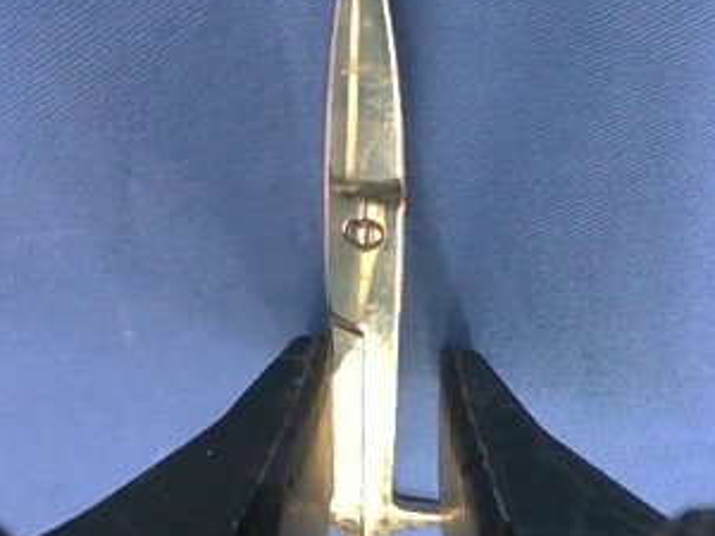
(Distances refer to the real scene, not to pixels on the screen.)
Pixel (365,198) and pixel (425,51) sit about 2.2 centimeters from each other.
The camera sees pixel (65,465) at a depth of 18.0 centimeters.
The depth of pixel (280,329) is 15.1 centimeters.
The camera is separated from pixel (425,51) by 11.7 centimeters.
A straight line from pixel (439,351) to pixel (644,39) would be 5.6 centimeters long.
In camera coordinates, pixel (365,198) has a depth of 13.0 centimeters.
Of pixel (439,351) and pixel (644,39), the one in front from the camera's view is pixel (644,39).
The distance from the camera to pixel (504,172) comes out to 12.7 centimeters.
